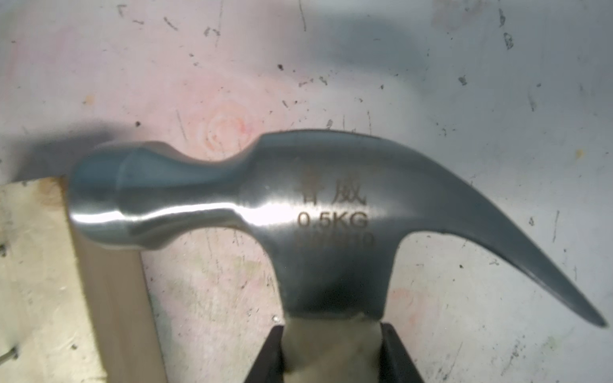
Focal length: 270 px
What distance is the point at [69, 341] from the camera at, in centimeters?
about 15.4 cm
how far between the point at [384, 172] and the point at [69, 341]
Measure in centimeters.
about 18.8 cm
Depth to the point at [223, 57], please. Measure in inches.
about 6.6 in
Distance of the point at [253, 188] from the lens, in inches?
about 2.6 in
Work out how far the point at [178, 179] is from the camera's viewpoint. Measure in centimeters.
about 6.8 cm
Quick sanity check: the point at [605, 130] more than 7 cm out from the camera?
yep
